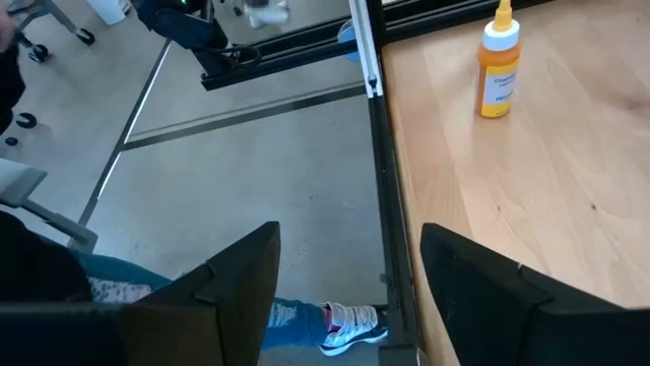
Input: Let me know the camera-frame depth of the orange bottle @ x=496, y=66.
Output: ~29.8 cm
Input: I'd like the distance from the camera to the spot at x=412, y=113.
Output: ~38.8 cm
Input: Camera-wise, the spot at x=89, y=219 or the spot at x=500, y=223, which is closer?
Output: The spot at x=500, y=223
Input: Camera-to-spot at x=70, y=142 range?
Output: ~241.4 cm
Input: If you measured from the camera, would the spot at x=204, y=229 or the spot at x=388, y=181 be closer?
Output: The spot at x=388, y=181
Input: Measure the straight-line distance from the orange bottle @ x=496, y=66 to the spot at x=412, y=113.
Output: ~10.7 cm
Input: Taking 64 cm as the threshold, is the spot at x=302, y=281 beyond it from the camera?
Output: Yes
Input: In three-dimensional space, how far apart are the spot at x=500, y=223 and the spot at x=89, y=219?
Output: ~214.3 cm
